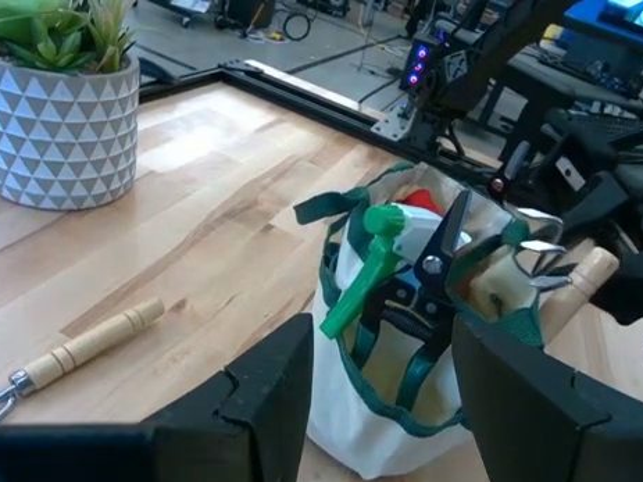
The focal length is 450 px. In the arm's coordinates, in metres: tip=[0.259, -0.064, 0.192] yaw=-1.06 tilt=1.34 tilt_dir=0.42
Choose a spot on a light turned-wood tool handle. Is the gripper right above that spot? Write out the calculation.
Light turned-wood tool handle: at (135, 320)
Spot straight below the gripper: below the image
Offset right in the image: about -0.097 m
Offset up in the image: about 0.151 m
Image right, in the arm's axes = (cos(yaw), sin(yaw)) = (cos(-1.06), sin(-1.06)) = (0.489, -0.872)
Image up, in the arm's axes = (-sin(yaw), cos(yaw)) = (0.872, 0.489)
Move = offset right * image right + offset up * image up = -0.097 * (0.489, -0.872) + 0.151 * (0.872, 0.489) = (0.084, 0.158) m
Goal = tip + move = (0.259, -0.064) + (0.084, 0.158) = (0.343, 0.094) m
Length of the move = sqrt(0.084^2 + 0.158^2) = 0.179 m
Lined up (within 0.02 m)? 0.179 >= 0.02, so no
